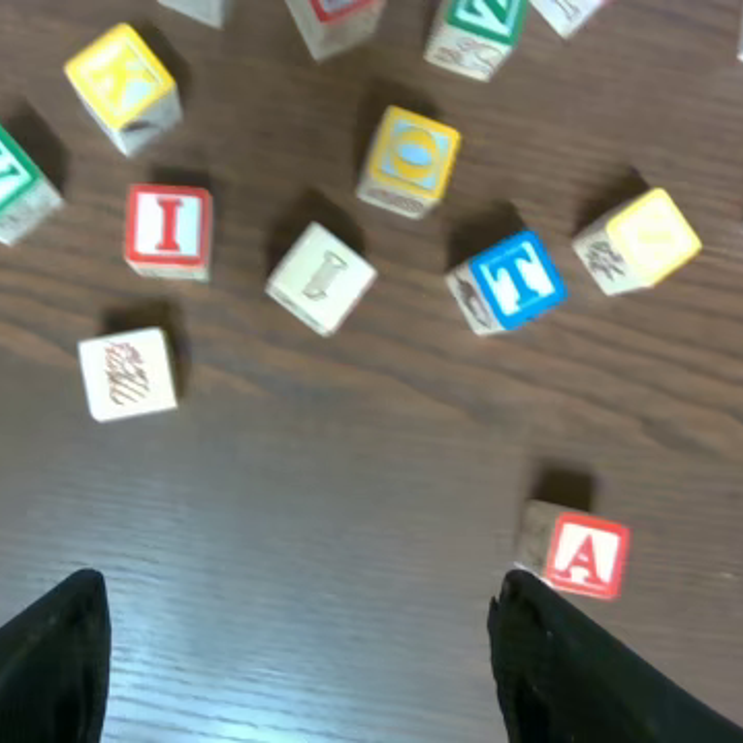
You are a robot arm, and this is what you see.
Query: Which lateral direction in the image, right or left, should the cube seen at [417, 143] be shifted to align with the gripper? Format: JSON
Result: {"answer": "left"}
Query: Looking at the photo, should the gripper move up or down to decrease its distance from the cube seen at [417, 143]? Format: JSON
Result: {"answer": "up"}
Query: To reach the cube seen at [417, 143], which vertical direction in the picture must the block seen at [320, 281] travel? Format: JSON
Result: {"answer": "up"}
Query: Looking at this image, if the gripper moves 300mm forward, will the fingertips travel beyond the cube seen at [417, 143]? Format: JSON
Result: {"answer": true}
